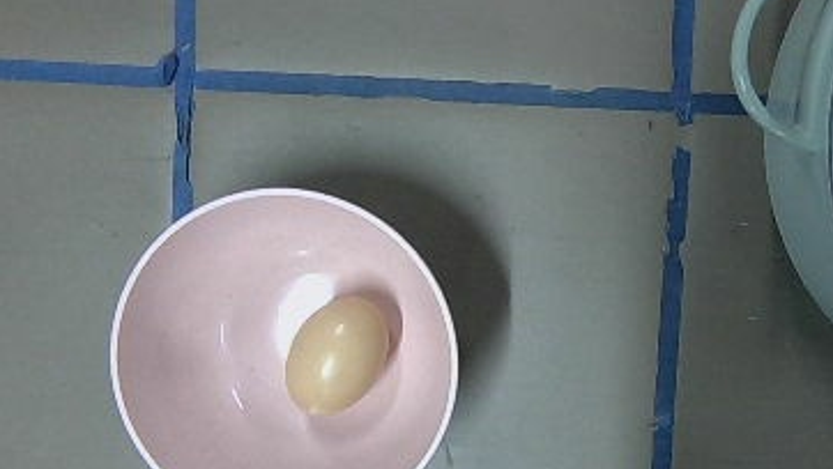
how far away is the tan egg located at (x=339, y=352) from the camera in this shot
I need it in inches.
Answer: That's 19.2 inches.
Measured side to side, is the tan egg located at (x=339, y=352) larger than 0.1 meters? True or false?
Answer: False
